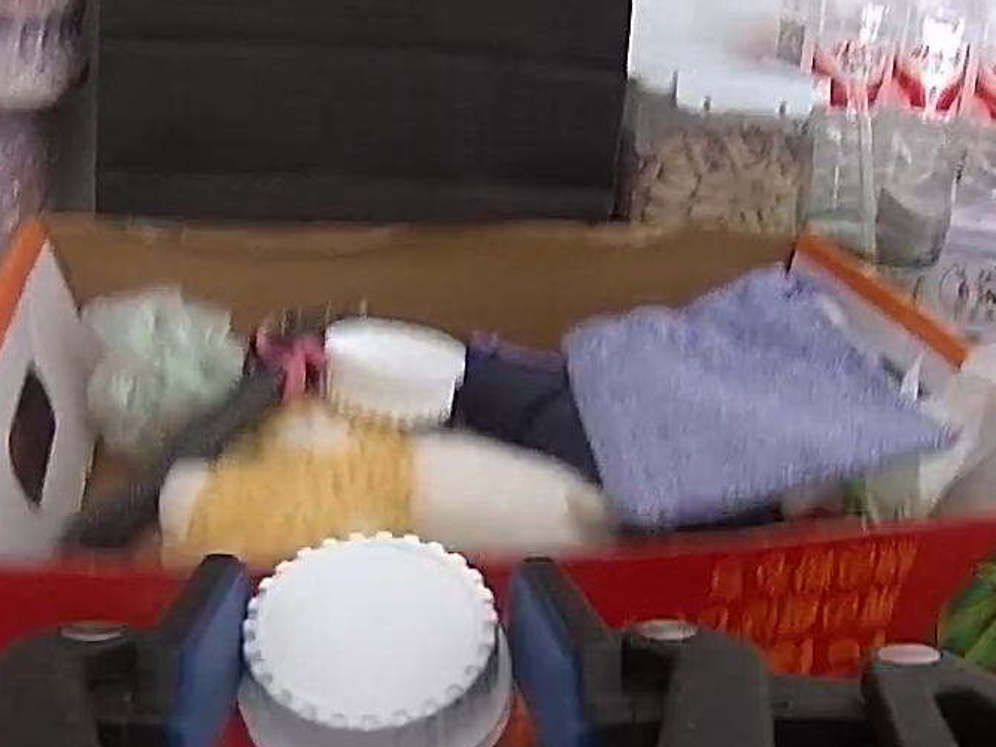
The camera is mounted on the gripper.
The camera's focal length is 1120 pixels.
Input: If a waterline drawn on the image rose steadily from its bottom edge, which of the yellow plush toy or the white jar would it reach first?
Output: the yellow plush toy
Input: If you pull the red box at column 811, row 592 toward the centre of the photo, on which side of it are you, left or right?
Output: left
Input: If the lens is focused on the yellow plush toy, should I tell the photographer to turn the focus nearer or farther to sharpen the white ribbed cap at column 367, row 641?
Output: nearer
